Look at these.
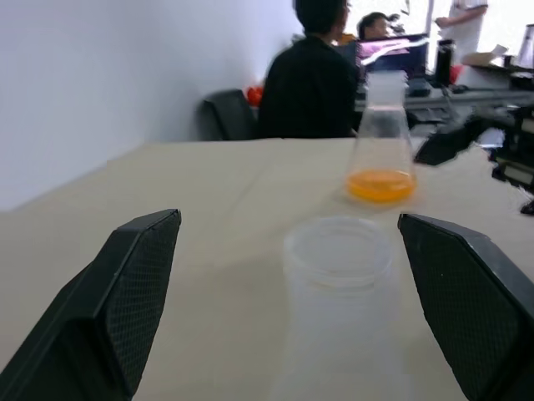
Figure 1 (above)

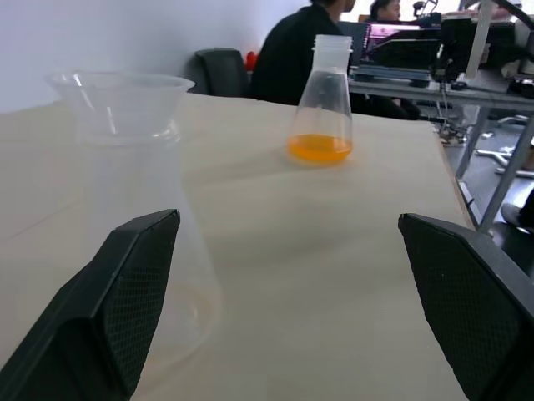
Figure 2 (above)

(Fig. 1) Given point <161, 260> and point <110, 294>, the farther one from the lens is point <161, 260>.
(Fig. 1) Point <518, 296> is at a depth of 0.059 m.
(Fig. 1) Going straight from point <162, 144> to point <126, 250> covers 0.851 m.
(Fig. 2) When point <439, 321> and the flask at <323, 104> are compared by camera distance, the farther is the flask at <323, 104>.
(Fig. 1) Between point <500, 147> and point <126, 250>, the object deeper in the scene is point <500, 147>.
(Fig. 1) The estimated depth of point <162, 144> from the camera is 0.865 m.
